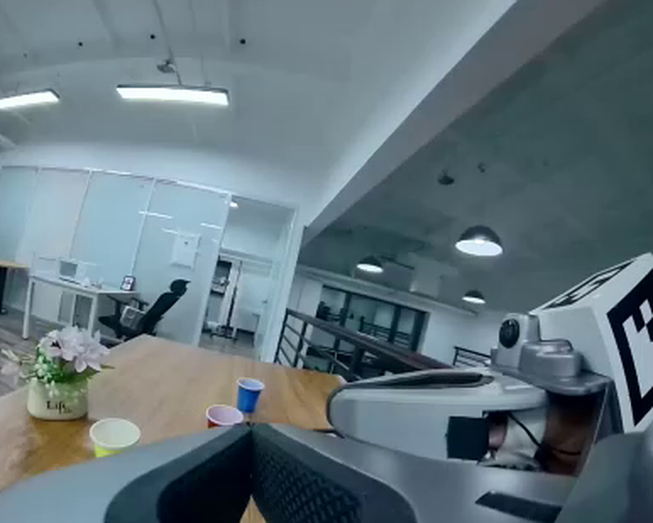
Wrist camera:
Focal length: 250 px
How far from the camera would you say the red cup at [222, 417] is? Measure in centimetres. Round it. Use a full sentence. Measured from the camera, the red cup at [222, 417] is 43 centimetres away.
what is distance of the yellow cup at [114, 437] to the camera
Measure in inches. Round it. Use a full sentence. The range from the camera to the yellow cup at [114, 437] is 10 inches.
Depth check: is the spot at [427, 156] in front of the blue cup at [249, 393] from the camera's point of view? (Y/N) N
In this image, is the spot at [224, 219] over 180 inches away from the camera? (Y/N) N
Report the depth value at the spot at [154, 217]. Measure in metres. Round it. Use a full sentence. The camera is separated from the spot at [154, 217] by 3.01 metres.
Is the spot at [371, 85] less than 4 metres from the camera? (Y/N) Y
